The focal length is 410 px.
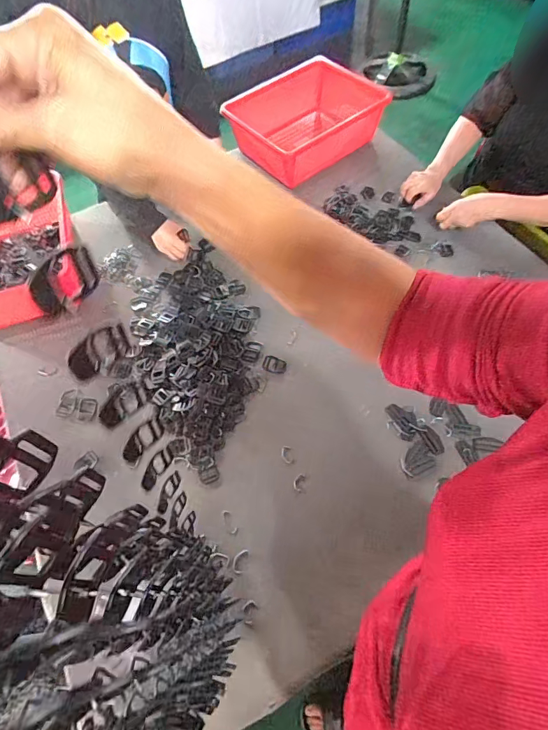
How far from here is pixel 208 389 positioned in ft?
2.800

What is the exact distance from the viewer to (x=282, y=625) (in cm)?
66.3

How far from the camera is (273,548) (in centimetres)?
73.0

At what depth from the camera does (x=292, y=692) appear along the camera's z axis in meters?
0.610

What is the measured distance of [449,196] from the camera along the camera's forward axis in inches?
48.90

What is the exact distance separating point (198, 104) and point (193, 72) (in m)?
0.105

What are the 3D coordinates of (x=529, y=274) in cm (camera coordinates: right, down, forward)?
(66.7, -23.7, 108.0)

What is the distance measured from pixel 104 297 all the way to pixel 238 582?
663 millimetres

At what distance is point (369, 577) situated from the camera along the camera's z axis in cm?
69.6

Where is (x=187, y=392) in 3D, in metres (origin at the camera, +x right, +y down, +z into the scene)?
(-0.181, 0.058, 0.858)

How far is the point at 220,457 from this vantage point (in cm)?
80.5

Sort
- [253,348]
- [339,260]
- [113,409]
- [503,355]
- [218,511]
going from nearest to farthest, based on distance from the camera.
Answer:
[503,355]
[339,260]
[113,409]
[218,511]
[253,348]

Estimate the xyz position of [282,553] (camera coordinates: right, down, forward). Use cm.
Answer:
(1.5, 33.2, 72.6)

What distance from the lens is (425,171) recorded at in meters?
1.192

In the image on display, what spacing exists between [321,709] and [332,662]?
64.7cm

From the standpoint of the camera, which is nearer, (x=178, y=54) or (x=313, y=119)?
(x=178, y=54)

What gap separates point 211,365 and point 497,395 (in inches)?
26.56

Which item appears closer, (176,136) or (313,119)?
(176,136)

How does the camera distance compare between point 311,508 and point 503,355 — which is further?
point 311,508

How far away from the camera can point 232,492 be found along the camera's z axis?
775mm

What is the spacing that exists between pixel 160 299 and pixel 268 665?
78.2 cm

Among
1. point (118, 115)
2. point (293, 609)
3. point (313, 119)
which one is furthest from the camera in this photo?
point (313, 119)

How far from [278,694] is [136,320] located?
2.529 ft
